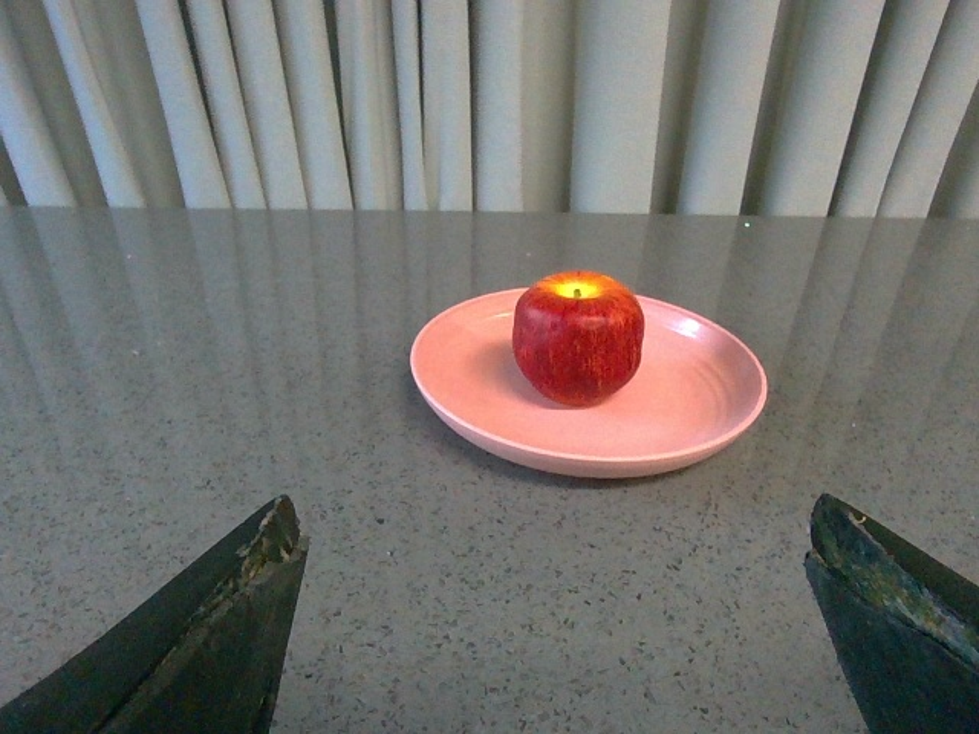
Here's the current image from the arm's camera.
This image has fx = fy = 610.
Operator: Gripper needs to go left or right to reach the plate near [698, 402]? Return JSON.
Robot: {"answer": "right"}
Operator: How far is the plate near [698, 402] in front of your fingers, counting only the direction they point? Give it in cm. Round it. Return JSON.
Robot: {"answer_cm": 21}
